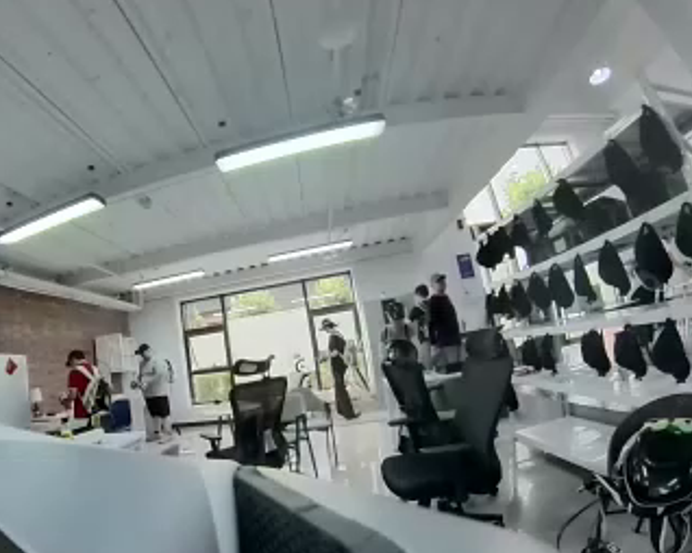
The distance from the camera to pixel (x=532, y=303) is 2.4 m.
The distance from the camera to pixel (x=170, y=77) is 1.7 m.
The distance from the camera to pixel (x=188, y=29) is 1.4 m.
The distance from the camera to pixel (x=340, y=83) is 2.2 m.
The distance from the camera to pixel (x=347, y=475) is 2.7 m.
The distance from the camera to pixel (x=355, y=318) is 5.1 m.
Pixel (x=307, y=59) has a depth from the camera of 1.9 m.
